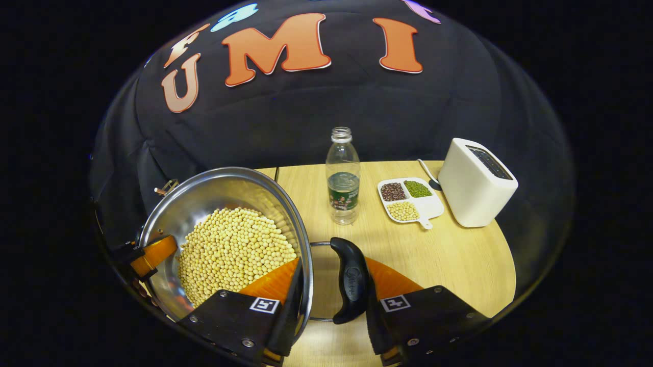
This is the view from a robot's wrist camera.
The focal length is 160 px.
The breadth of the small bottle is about 57 millimeters.
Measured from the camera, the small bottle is 251 millimeters away.
